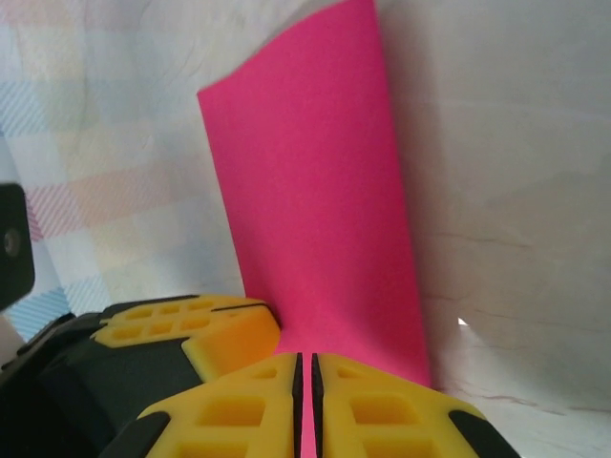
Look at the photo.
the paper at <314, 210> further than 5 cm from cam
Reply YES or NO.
YES.
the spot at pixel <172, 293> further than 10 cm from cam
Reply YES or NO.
YES.
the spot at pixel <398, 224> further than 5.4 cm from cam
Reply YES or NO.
YES.
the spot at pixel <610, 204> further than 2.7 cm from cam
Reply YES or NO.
YES.
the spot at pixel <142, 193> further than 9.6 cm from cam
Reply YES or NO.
YES.
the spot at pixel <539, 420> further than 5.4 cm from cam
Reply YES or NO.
YES.
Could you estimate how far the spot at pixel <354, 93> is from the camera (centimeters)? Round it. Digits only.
9
